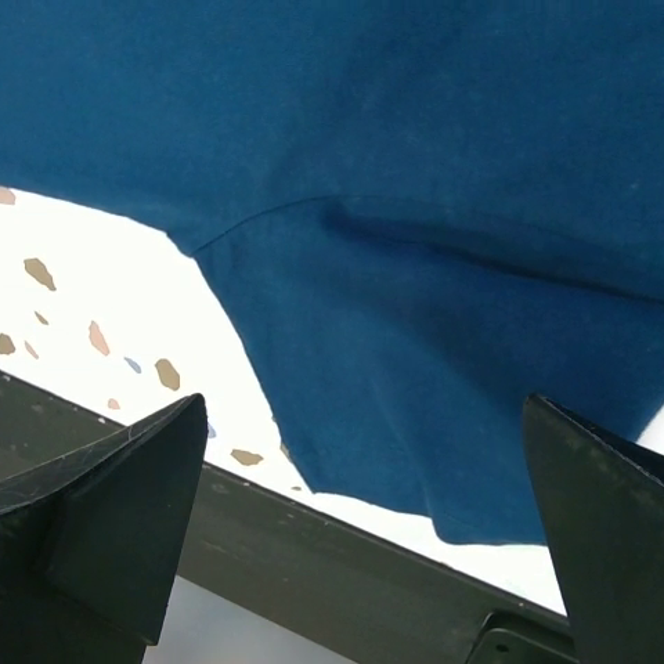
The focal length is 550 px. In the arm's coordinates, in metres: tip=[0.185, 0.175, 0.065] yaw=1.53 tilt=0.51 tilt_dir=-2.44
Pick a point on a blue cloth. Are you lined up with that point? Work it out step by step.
Blue cloth: pixel (450, 208)
Spot straight below the gripper: (417, 322)
Gap right in the image ≈ 0.009 m
Gap up in the image ≈ 0.041 m
Image right, in the arm's axes = (cos(yaw), sin(yaw)) = (cos(1.53), sin(1.53)) = (0.041, 0.999)
Image up, in the arm's axes = (-sin(yaw), cos(yaw)) = (-0.999, 0.041)
Move = gap right × image right + gap up × image up = 0.009 × (0.041, 0.999) + 0.041 × (-0.999, 0.041) = (-0.041, 0.011) m
New position = tip + move = (0.185, 0.175) + (-0.041, 0.011) = (0.144, 0.186) m
Distance to move = √((-0.041)² + 0.011²) = 0.042 m
Lined up (within 0.02 m)? 0.042 ≥ 0.02, so no
